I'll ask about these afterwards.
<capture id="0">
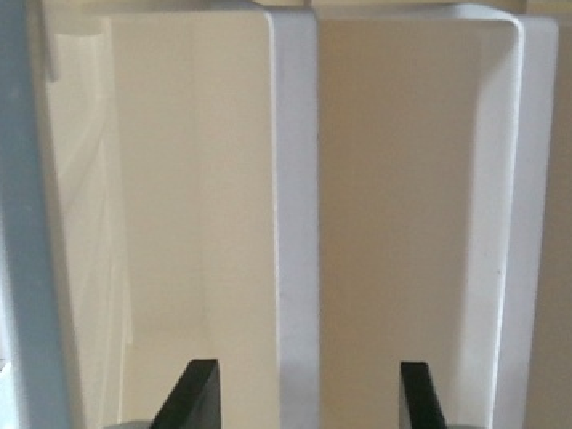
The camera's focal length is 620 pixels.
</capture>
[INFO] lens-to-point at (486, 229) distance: 7.4 inches
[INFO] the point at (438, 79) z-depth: 7.4 inches
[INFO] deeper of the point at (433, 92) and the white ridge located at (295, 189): the point at (433, 92)
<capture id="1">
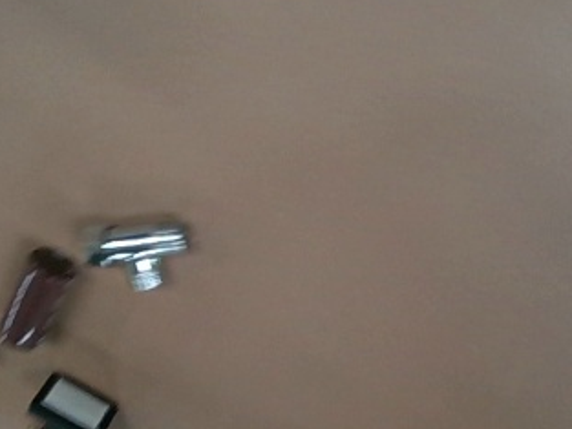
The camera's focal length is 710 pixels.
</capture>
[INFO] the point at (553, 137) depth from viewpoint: 14.7 inches
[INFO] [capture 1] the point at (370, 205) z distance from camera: 15.7 inches
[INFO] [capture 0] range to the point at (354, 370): 8.8 inches
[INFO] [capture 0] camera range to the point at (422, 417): 5.2 inches
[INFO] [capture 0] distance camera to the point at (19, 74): 5.4 inches
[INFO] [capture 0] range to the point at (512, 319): 7.1 inches
